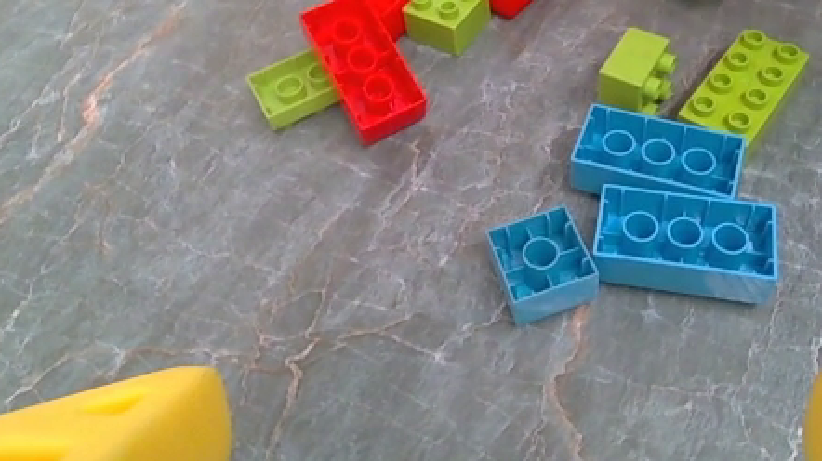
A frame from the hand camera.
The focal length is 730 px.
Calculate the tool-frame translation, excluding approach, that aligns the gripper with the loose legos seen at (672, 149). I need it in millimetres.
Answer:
Right 62 millimetres, down 60 millimetres.
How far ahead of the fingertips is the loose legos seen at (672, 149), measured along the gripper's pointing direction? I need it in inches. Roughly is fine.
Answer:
About 7 inches.
